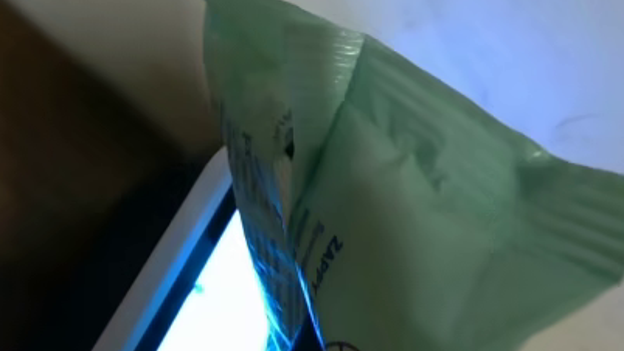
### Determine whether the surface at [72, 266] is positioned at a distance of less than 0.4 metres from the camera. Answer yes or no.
Yes

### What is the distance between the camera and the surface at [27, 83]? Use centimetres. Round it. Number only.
21

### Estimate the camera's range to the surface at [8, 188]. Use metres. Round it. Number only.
0.19

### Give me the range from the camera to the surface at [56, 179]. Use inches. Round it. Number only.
8

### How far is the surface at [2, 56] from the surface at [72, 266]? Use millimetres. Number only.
85

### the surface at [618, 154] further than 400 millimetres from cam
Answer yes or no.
No

